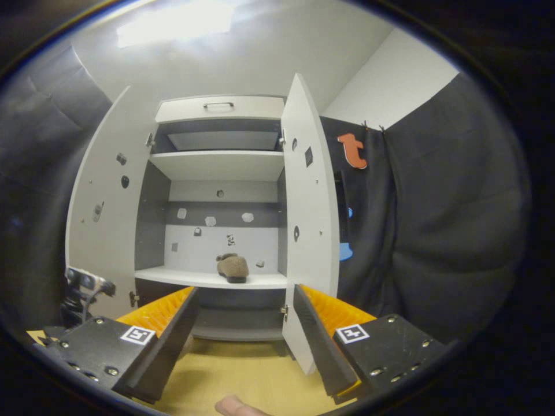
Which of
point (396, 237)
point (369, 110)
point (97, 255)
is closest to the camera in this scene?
point (97, 255)

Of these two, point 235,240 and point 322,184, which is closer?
point 322,184

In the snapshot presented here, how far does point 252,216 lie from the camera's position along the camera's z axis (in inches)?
30.91

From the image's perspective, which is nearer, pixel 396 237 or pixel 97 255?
pixel 97 255

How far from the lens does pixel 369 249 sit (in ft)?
3.05

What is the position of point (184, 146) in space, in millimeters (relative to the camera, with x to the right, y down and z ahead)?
(-419, -333, 739)

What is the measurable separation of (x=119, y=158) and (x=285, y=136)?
1.614 feet

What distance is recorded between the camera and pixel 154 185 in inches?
22.60

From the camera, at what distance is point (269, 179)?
2.709ft

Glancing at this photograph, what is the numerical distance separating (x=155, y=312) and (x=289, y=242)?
0.41 metres

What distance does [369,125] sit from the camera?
1321 millimetres

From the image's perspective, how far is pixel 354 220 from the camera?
952 millimetres

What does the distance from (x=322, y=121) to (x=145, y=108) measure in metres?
1.01

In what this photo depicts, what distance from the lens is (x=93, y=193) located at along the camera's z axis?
9.34 inches

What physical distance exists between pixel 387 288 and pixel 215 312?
39.74 inches

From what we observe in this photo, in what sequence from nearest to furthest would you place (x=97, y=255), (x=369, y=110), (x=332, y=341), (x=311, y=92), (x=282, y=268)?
(x=332, y=341) → (x=97, y=255) → (x=282, y=268) → (x=369, y=110) → (x=311, y=92)

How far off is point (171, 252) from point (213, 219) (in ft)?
0.82

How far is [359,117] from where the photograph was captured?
1.45 m

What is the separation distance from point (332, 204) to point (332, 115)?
7.145 feet

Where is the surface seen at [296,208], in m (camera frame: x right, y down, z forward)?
(0.045, 0.002, 0.439)

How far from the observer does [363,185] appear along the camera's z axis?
3.275 feet

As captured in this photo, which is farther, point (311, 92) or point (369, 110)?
point (311, 92)

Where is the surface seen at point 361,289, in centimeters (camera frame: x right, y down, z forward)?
(50.6, 51.6, 89.2)
